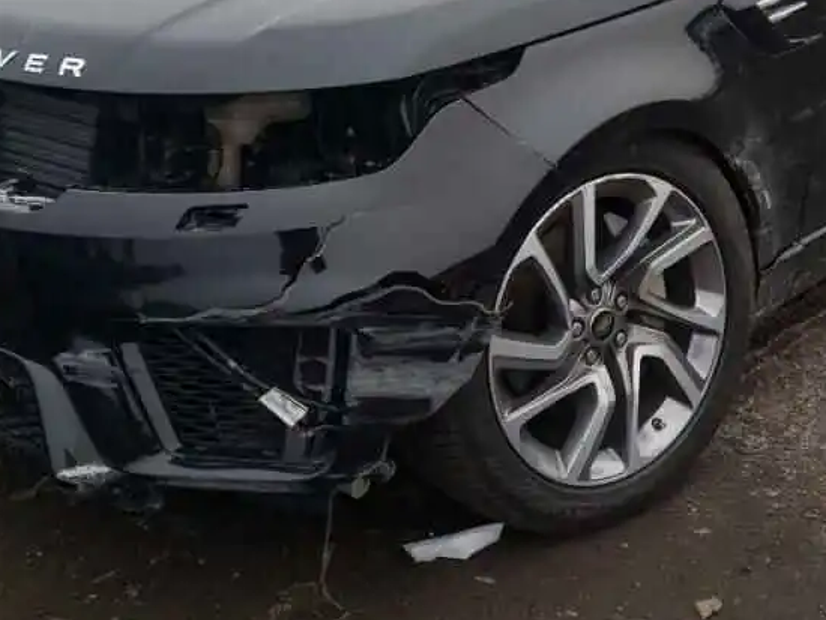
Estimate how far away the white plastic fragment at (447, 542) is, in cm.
288.5
